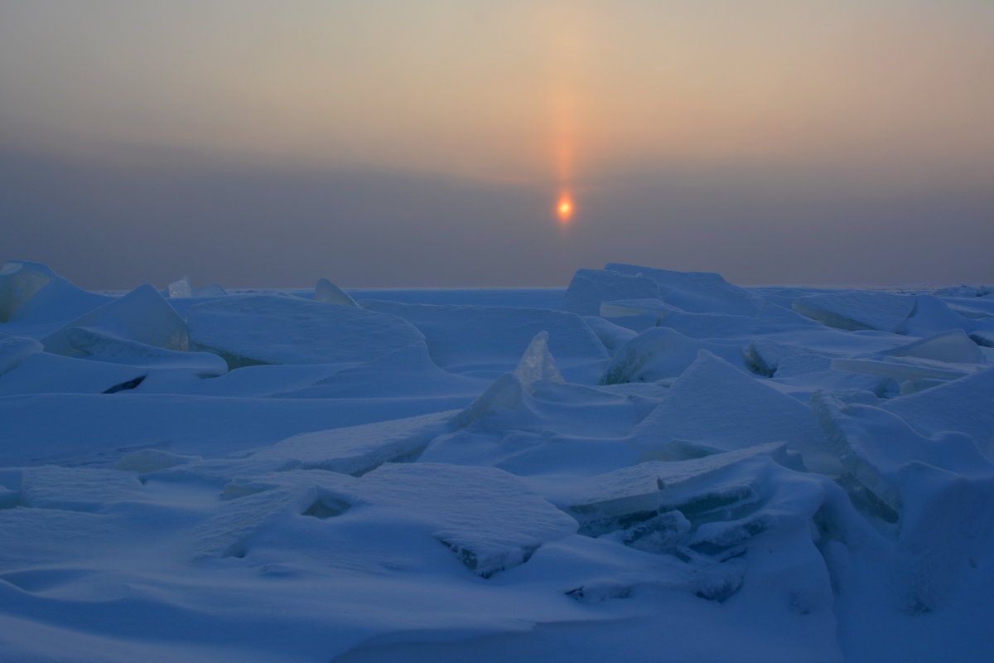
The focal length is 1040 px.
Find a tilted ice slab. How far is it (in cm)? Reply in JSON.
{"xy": [406, 496], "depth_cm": 379.2}
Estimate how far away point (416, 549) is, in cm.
353.2
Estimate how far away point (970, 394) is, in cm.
447.2
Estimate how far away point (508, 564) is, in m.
3.485
